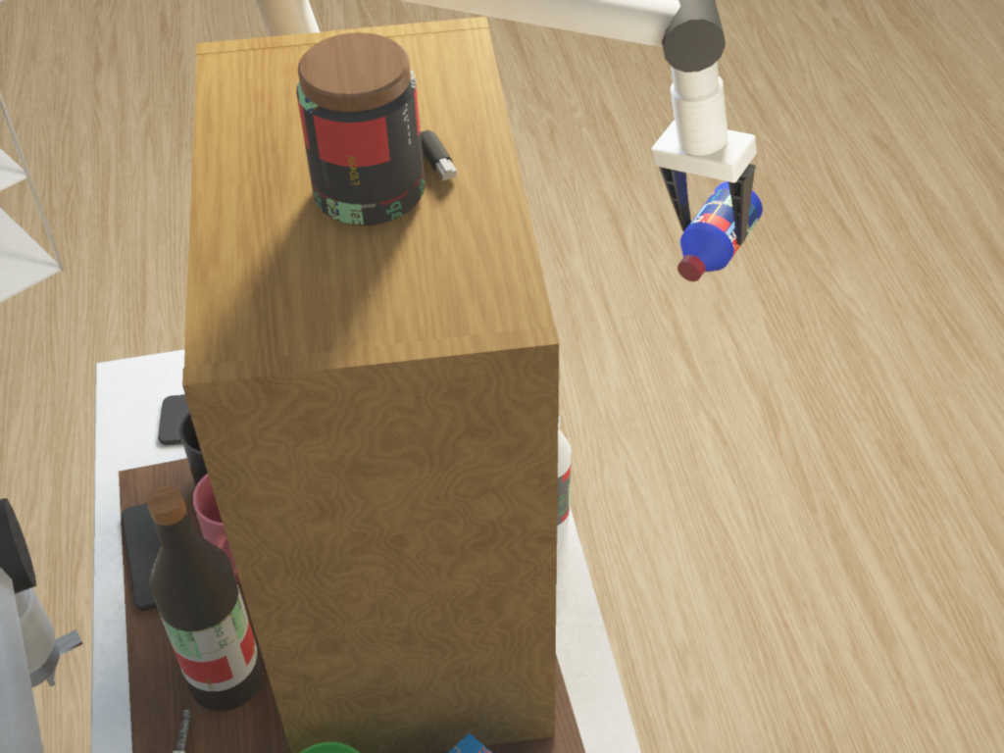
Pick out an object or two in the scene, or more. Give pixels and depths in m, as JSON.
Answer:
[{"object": "plug", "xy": [437, 155], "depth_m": 1.032}]

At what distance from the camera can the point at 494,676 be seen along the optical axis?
1.220 m

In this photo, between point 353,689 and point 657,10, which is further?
point 657,10

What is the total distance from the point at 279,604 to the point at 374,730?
23.7 centimetres

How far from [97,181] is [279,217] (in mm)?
2092

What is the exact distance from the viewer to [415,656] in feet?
3.862

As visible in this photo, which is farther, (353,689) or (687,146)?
(687,146)

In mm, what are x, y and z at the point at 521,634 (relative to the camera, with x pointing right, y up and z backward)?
(17, -227, -1174)

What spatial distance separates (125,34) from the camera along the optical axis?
10.943 ft

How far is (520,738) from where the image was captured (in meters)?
1.314

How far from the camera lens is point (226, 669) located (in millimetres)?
1295

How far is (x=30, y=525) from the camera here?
2309mm

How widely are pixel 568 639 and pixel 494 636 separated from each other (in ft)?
0.790

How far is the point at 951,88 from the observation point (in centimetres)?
310.2

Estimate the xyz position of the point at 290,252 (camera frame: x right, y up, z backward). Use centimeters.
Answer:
(-15.5, 9.1, -97.8)

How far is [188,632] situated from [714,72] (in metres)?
0.775

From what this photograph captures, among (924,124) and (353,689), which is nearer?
(353,689)

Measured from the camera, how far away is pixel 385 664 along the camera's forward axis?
3.872 feet
